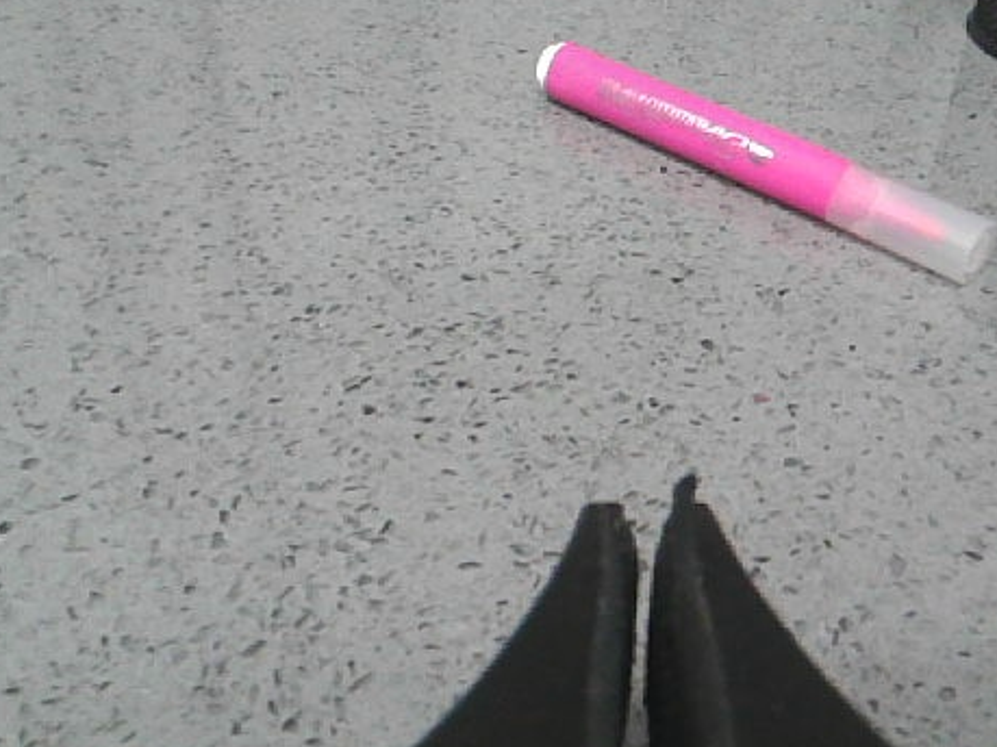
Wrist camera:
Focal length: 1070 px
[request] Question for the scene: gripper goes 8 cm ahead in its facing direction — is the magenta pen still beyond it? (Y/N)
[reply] Y
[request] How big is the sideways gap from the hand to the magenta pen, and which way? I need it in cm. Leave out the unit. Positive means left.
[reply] -3.2
